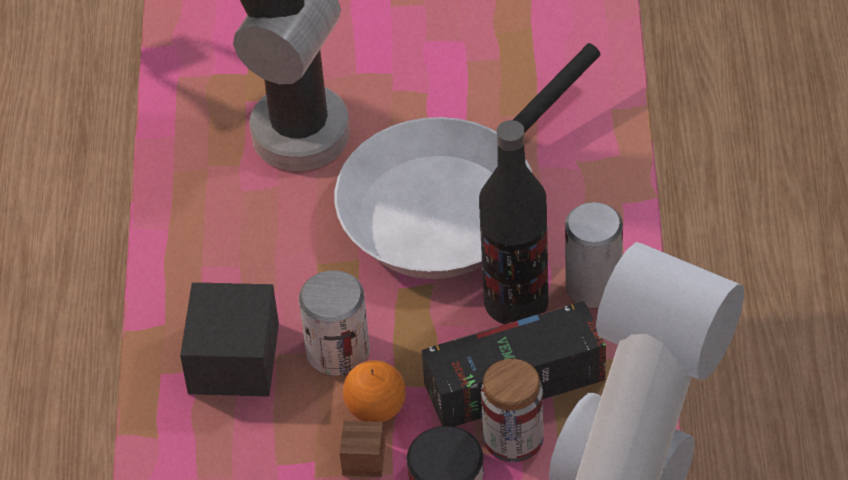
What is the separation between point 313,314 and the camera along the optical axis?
300.0 cm

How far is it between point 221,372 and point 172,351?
0.338 ft

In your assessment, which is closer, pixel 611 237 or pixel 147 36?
pixel 611 237

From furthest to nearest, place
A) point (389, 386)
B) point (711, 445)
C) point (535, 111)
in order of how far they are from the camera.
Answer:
point (711, 445), point (535, 111), point (389, 386)

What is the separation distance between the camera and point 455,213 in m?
3.219

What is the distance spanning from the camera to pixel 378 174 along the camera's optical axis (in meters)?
3.260

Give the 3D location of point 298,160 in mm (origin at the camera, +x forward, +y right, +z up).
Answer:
(3259, -153, 97)

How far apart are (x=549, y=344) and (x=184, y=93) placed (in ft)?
2.117

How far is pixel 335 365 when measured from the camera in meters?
3.060

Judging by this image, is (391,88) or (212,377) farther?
(391,88)

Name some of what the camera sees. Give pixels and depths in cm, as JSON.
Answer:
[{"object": "pan", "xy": [431, 186], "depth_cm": 324.8}]

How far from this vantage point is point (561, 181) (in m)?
3.249

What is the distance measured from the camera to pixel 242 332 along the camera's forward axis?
119.32 inches

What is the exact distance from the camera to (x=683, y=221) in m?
4.126

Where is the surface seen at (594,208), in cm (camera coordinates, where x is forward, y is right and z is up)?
(306.1, 19.5, 3.6)

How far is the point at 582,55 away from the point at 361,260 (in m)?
0.379

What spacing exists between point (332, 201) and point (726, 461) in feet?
2.908

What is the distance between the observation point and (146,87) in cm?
337.9
